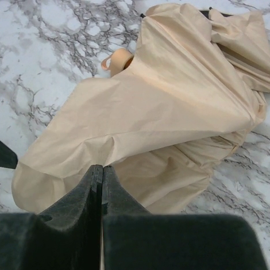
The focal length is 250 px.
The lateral correction needed for the fabric at column 177, row 97 is to the right.
The left/right gap between the gripper fingers and the peach knob at column 119, row 58 measures 1.5 centimetres to the right.
The z-distance from the camera to the peach knob at column 119, row 58 is 30.4 centimetres.
The gripper's remaining advance to be level with the fabric at column 177, row 97 is 8.0 centimetres.
